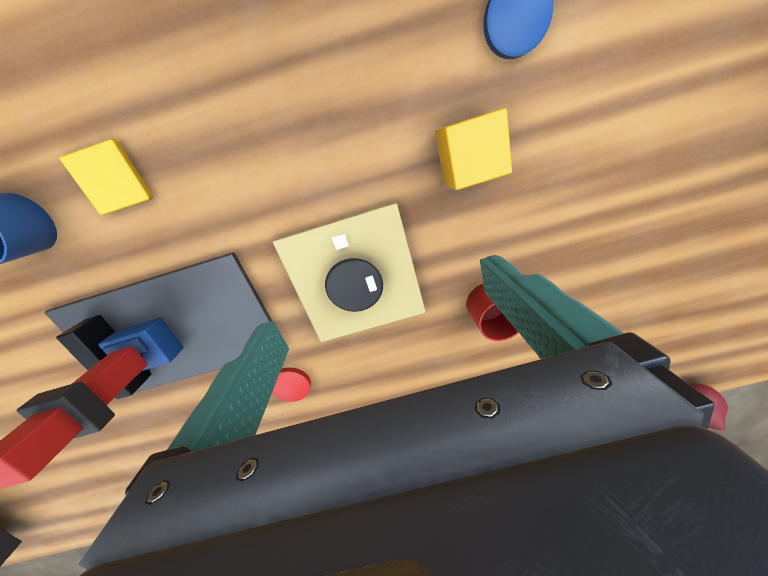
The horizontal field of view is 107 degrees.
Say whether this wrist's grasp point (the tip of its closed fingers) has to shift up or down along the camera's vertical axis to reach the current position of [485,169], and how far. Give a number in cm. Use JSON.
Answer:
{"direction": "up", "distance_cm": 11.0}

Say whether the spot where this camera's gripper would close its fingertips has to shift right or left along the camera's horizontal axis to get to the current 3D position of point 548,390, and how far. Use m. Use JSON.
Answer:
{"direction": "right", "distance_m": 0.034}

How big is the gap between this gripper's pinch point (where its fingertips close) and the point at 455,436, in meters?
0.103

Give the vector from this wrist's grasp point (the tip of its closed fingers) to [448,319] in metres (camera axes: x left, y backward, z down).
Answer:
(-0.082, -0.200, 0.029)

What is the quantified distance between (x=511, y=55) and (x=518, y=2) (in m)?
0.032

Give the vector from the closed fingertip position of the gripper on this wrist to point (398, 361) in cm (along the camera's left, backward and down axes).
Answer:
(-2.2, -22.3, 8.7)

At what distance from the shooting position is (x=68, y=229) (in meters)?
0.280

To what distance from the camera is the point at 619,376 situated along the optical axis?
2.09 inches

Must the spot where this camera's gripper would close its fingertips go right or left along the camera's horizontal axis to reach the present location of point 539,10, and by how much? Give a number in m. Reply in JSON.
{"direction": "right", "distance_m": 0.123}

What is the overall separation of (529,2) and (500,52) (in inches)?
1.35

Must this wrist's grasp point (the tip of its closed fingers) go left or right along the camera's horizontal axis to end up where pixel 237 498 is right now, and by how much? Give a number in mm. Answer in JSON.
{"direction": "left", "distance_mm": 25}

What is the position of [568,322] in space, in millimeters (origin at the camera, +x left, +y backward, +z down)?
(-55, -86, 10)

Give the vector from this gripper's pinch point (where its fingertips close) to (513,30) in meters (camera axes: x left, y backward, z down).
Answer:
(-0.105, -0.074, -0.213)

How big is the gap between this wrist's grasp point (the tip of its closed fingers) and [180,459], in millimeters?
101

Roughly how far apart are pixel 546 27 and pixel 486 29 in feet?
0.154

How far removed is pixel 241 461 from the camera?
0.061 m

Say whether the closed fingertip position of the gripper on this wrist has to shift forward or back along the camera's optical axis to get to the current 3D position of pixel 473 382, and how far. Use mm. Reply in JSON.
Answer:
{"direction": "back", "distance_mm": 91}

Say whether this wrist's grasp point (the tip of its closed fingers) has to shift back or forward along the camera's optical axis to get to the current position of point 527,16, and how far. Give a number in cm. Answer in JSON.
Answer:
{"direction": "forward", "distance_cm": 7.0}

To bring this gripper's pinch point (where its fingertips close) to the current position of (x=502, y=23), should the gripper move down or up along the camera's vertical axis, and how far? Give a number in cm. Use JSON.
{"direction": "up", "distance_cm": 21.6}

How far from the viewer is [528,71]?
247mm
